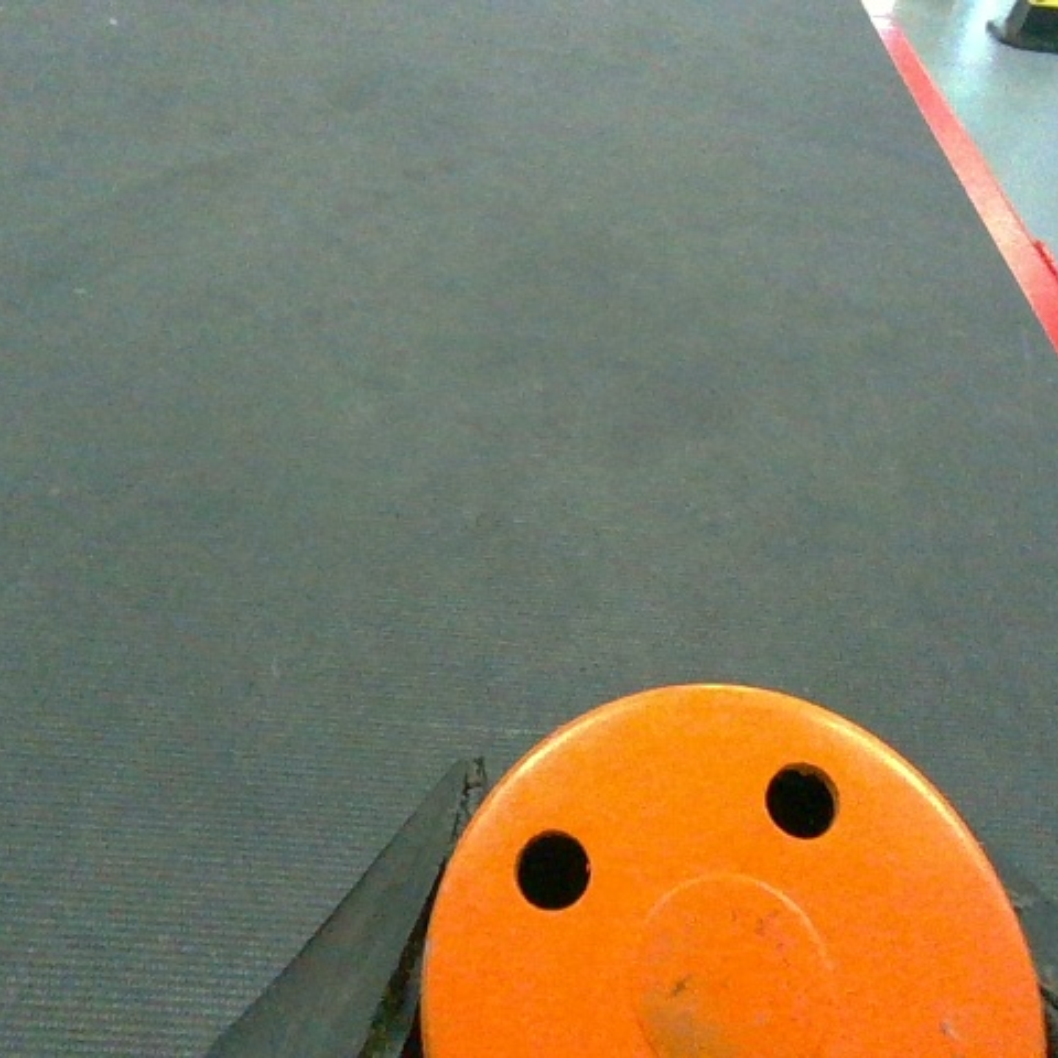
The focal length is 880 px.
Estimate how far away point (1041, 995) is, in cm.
6.5
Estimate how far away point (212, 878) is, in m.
0.242
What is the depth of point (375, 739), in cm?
27.4
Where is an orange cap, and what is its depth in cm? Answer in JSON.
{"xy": [728, 880], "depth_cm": 6.7}
